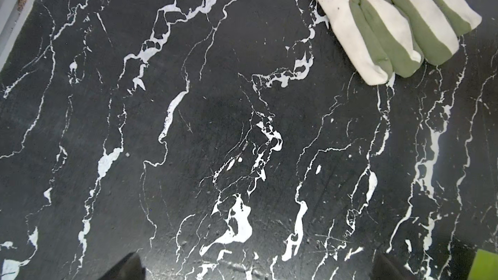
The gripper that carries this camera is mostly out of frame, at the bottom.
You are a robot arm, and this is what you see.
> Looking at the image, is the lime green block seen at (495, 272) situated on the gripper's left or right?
right
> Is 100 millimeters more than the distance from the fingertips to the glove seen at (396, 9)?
nope
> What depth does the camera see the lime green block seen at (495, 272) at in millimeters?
211
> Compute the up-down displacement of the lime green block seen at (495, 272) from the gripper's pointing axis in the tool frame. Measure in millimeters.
down 111
